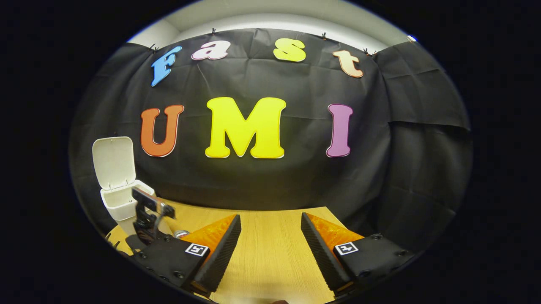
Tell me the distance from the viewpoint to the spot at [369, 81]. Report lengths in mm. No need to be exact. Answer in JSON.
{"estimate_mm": 588}
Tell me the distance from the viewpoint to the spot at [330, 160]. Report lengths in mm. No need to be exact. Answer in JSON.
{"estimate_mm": 653}
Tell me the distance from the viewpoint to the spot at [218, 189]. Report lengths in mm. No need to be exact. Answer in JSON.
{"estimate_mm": 619}
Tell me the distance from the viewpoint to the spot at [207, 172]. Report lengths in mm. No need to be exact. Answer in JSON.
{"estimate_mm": 584}
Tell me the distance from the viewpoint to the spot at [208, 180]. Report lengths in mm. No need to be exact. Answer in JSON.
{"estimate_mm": 595}
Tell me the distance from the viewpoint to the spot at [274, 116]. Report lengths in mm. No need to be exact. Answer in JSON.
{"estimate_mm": 579}
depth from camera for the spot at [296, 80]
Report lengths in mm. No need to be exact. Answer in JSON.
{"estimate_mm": 562}
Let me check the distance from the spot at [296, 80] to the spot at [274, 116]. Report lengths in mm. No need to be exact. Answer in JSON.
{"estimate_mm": 250}
